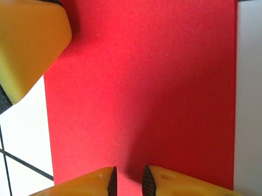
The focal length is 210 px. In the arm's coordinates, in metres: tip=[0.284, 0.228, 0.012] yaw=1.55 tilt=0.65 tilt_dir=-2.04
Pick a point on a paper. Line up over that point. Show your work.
Paper: pixel (143, 77)
Going straight down, the gripper lands at: (136, 173)
Offset right in the picture ~ 0.005 m
Offset up in the picture ~ 0.045 m
Picture right, in the arm's axes = (cos(yaw), sin(yaw)) = (cos(1.55), sin(1.55)) = (0.021, 1.000)
Picture up, in the arm's axes = (-sin(yaw), cos(yaw)) = (-1.000, 0.021)
Move = offset right * picture right + offset up * picture up = 0.005 * (0.021, 1.000) + 0.045 * (-1.000, 0.021) = (-0.045, 0.006) m
Goal = tip + move = (0.284, 0.228) + (-0.045, 0.006) = (0.239, 0.234) m
Distance to move = sqrt((-0.045)**2 + 0.006**2) = 0.045 m
Lined up already (within 0.02 m)? 0.045 >= 0.02, so no
